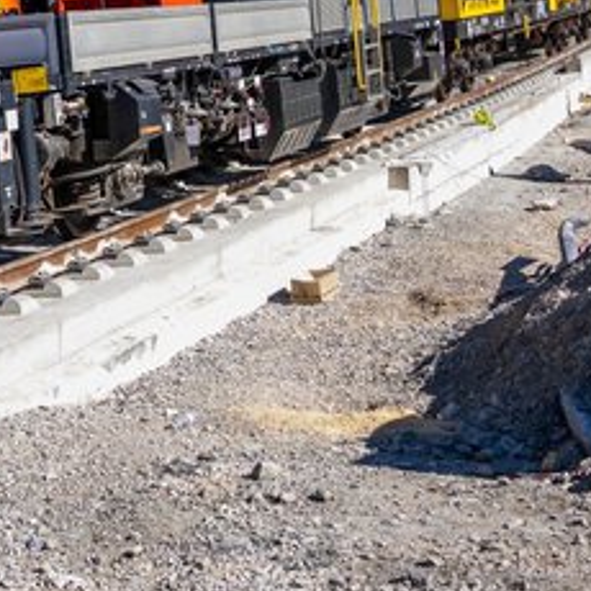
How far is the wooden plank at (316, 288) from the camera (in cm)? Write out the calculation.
Opposite edges: (288, 286), (338, 286)
Real span ≈ 34.9 cm
Span in pixels = 338 - 288 = 50 px
Focal length ≈ 1550 px
Depth = focal length · real span / span in pixels = 1550 · 34.9 / 50 = 1081.9 cm
